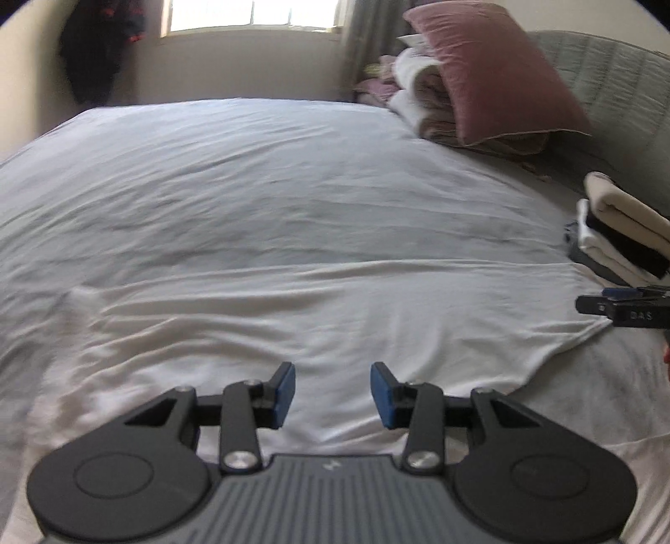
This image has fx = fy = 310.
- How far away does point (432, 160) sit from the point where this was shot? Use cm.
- 61.9 cm
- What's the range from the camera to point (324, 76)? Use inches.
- 73.4 in
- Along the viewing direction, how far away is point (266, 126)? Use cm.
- 69.9 cm
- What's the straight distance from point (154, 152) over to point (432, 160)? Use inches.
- 22.9 in
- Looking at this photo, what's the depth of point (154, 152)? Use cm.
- 49.4 cm
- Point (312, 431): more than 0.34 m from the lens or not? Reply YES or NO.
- NO
